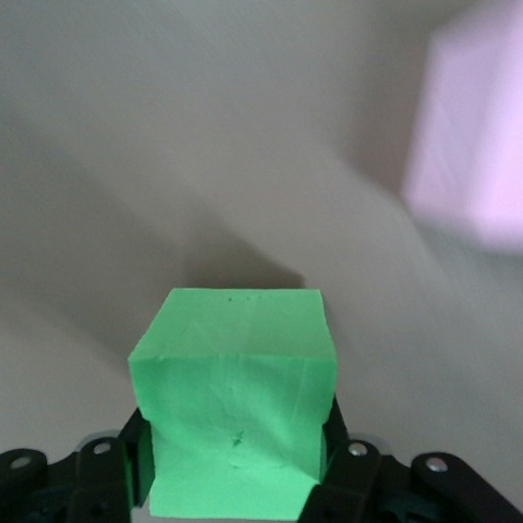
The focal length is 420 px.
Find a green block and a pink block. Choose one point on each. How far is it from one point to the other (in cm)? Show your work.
Green block: pixel (233, 367), depth: about 12.3 cm
Pink block: pixel (511, 157), depth: about 11.7 cm
Gap across the image: about 9.8 cm
Depth gap = 12.3 - 11.7 = 0.6 cm
Straight-line distance = sqrt(gap across the image^2 + depth gap^2) = sqrt(9.8^2 + 0.6^2) = 9.8 cm
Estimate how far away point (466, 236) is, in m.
0.18
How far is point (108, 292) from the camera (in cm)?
18.8
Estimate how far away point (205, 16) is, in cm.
15.8
